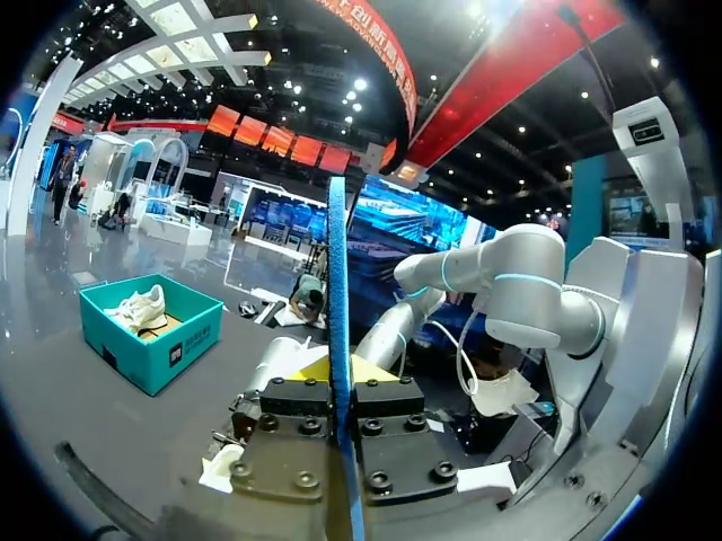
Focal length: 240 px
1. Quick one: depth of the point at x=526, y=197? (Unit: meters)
5.408 meters
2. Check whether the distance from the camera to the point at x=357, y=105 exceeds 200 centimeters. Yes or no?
Yes
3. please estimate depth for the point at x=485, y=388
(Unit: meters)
1.556 meters
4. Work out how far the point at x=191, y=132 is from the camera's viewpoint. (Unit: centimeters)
525.8 centimeters
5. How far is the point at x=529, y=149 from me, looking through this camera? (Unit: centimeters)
387.3 centimeters
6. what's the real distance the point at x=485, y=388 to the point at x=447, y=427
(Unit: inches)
18.1 inches
